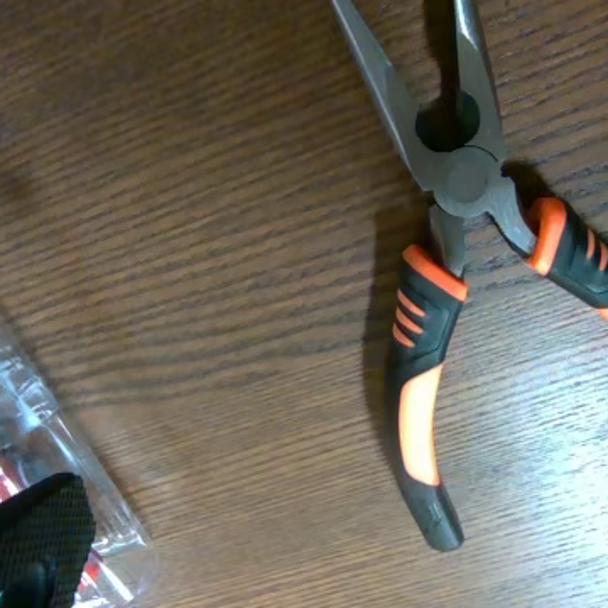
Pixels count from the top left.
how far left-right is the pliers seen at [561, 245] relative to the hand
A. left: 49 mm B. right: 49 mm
B
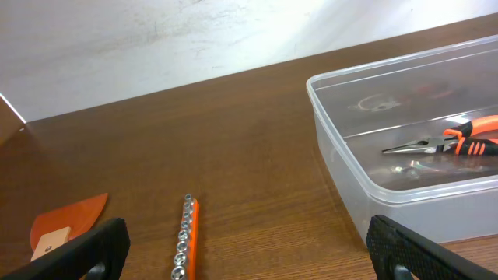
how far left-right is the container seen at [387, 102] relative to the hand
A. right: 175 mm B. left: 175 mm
A
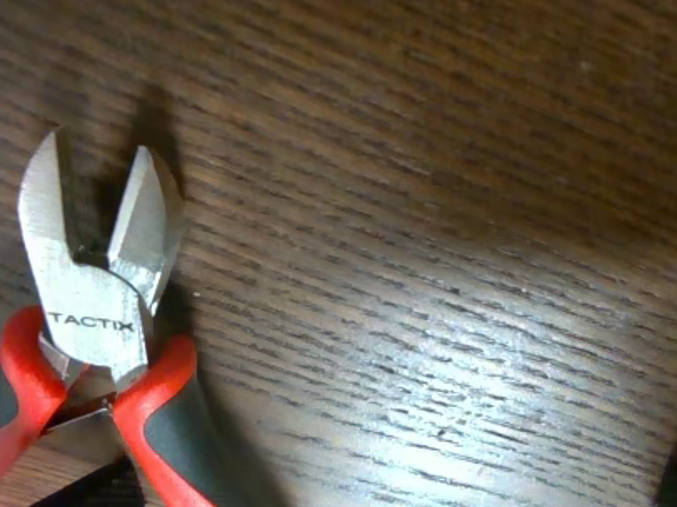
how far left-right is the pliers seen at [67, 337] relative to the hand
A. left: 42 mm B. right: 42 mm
A
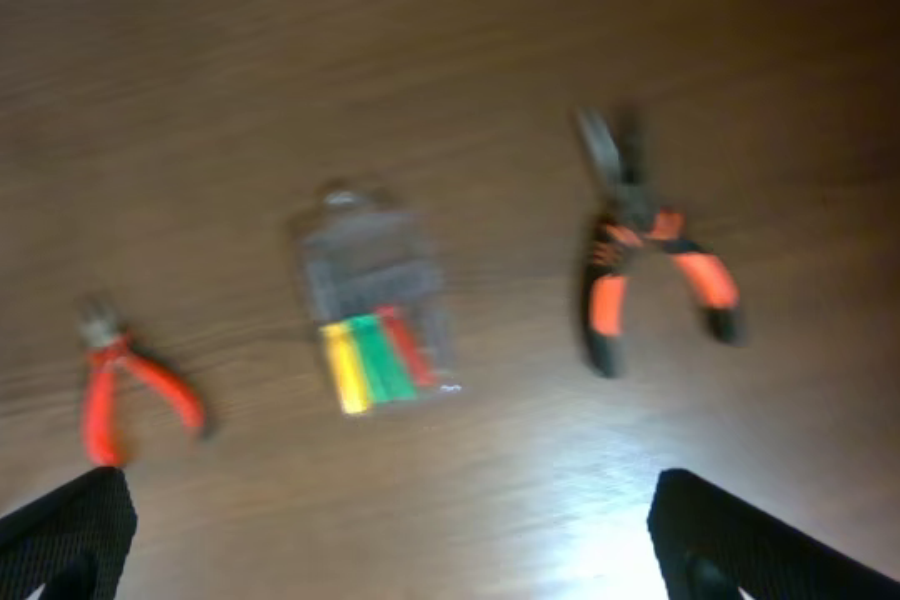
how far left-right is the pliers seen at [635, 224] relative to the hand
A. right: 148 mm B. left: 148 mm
A
